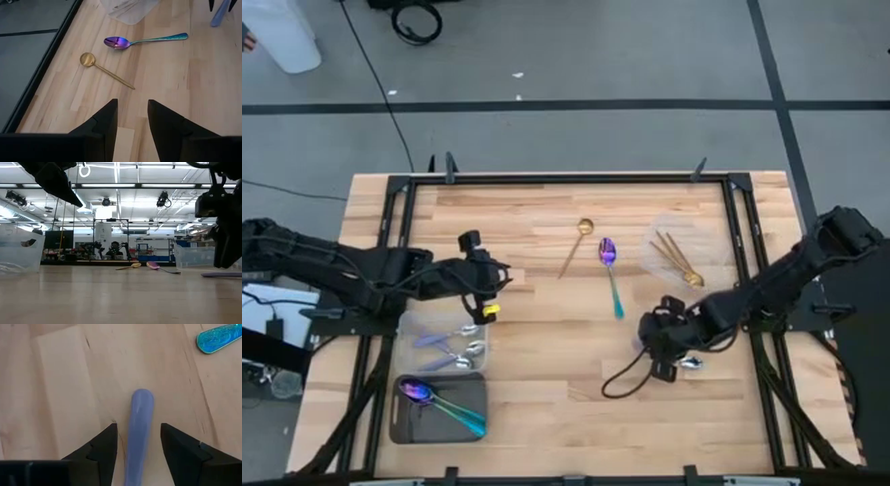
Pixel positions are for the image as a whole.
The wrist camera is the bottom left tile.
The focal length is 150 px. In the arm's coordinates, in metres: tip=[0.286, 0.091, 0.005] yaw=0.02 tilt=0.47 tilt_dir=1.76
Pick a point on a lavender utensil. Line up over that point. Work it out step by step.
Lavender utensil: at (141, 418)
Spot straight below the gripper: (141, 427)
Offset right in the image ≈ 0.000 m
Offset up in the image ≈ 0.007 m
Image right, in the arm's axes = (cos(yaw), sin(yaw)) = (cos(0.02), sin(0.02)) = (1.000, 0.020)
Image up, in the arm's axes = (-sin(yaw), cos(yaw)) = (-0.020, 1.000)
Move = offset right · image right + offset up · image up = 0.000 · (1.000, 0.020) + 0.007 · (-0.020, 1.000) = (0.000, 0.007) m
Goal = tip + move = (0.286, 0.091) + (0.000, 0.007) = (0.286, 0.098) m
Distance to move = √(0.000² + 0.007²) = 0.007 m
Lined up before moving (within 0.02 m)? 0.007 < 0.02, so yes
